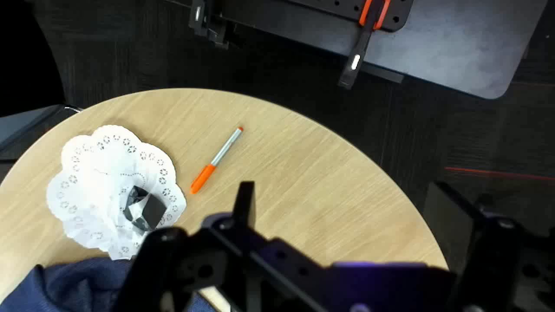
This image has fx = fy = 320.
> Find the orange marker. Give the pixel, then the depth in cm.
<216, 160>, 50 centimeters
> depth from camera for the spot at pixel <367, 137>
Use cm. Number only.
129
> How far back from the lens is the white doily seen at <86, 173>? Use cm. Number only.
52
